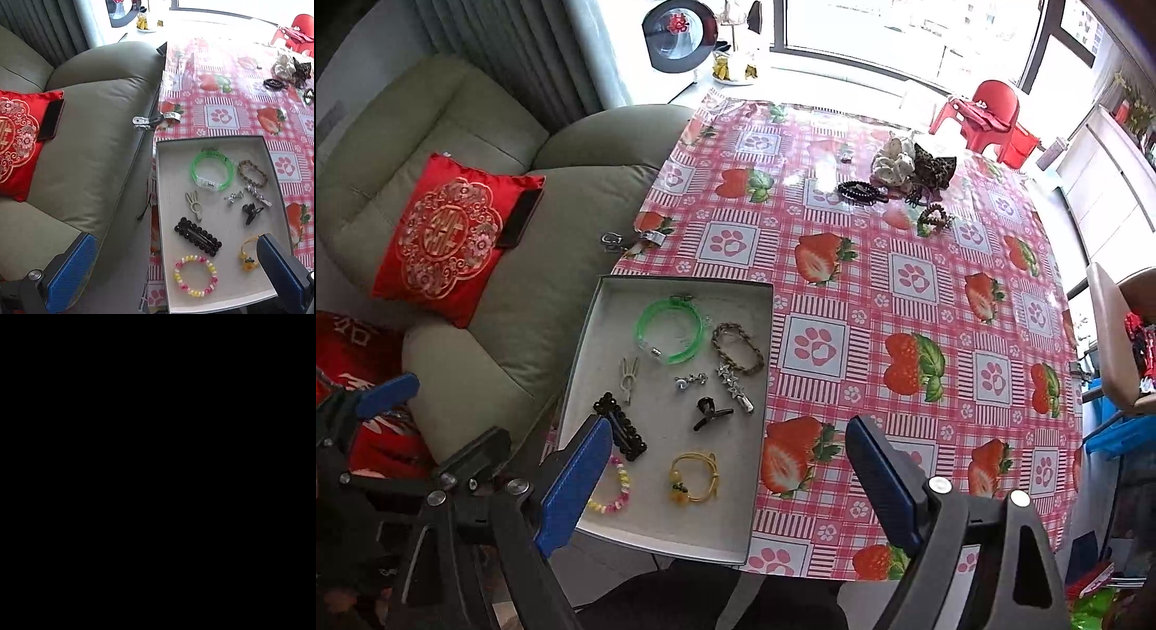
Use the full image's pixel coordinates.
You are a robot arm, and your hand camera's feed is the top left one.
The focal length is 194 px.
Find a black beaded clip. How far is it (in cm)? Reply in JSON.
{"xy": [198, 237], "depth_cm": 29.4}
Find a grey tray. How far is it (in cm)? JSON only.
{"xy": [163, 165], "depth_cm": 35.4}
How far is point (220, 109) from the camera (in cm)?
41.3
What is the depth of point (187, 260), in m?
0.283
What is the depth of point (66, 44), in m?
0.660
